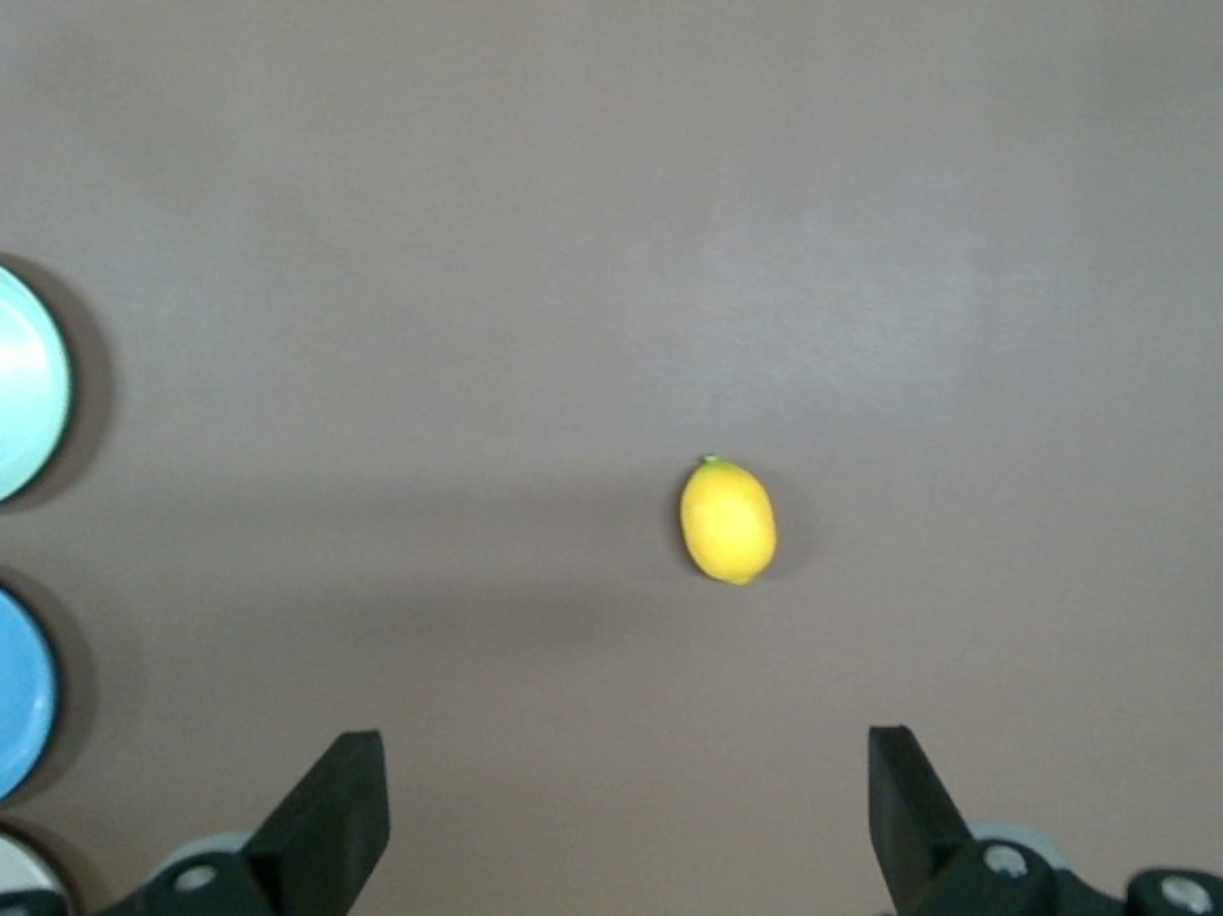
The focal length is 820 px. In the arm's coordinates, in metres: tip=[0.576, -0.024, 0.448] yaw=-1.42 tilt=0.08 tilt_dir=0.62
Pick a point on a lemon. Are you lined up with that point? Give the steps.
Lemon: at (723, 505)
Going straight down, the gripper lands at: (685, 503)
Error right in the picture ≈ 0.026 m
Error up in the picture ≈ 0.000 m
Picture right, in the arm's axes = (cos(yaw), sin(yaw)) = (cos(-1.42), sin(-1.42)) = (0.150, -0.989)
Picture up, in the arm's axes = (-sin(yaw), cos(yaw)) = (0.989, 0.150)
Move = error right · picture right + error up · picture up = 0.026 · (0.150, -0.989) + 0.000 · (0.989, 0.150) = (0.004, -0.026) m
Goal = tip + move = (0.576, -0.024) + (0.004, -0.026) = (0.580, -0.050) m
Length of the move = √(0.004² + (-0.026)²) = 0.026 m
Lined up (within 0.02 m)? 0.026 ≥ 0.02, so no
